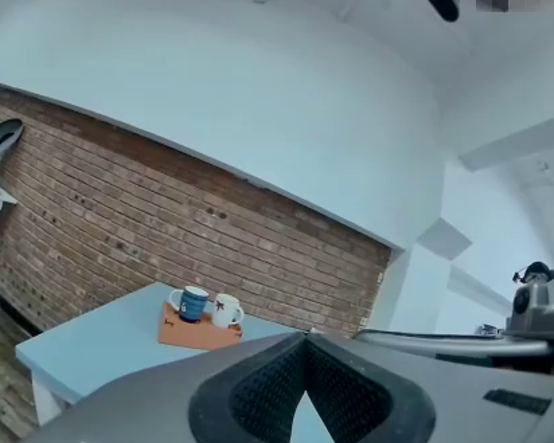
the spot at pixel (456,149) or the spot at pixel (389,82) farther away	The spot at pixel (389,82).
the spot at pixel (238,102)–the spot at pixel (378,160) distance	857 mm.
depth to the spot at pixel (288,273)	1077 mm.
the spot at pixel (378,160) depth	1117 mm.
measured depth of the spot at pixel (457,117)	1128 mm.
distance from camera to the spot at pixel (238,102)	1007 mm.
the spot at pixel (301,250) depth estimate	1108 mm.
